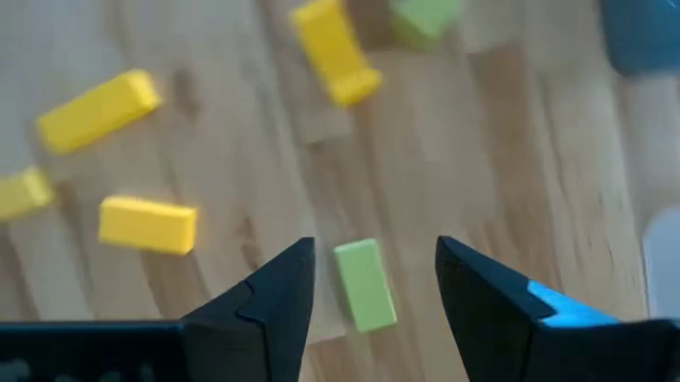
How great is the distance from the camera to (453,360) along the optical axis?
10.28 inches

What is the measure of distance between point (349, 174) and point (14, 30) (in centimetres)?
25.3

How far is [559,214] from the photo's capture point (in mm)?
249

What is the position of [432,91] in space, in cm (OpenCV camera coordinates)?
(6.0, -7.0, 24.1)

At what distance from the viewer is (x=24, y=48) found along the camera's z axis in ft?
0.784

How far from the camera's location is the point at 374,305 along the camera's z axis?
24.4 centimetres

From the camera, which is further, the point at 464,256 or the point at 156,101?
the point at 156,101

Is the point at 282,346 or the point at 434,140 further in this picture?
the point at 434,140

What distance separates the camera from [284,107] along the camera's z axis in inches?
9.55

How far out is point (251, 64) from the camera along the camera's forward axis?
240 mm

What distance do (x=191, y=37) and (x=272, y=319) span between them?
23.9cm

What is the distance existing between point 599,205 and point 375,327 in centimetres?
18.5

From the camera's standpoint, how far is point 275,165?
0.810 feet

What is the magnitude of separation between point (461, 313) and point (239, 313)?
0.055 metres

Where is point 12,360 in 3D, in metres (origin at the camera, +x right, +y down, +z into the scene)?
(-0.034, 0.017, 0.035)

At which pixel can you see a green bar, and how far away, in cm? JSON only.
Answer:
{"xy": [364, 283], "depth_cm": 24.2}

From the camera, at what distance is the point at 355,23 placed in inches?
9.31
